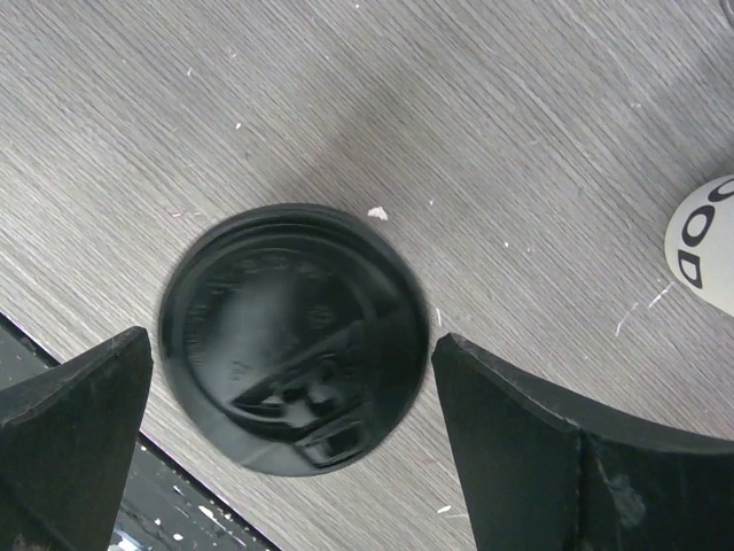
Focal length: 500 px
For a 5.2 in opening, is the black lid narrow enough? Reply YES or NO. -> YES
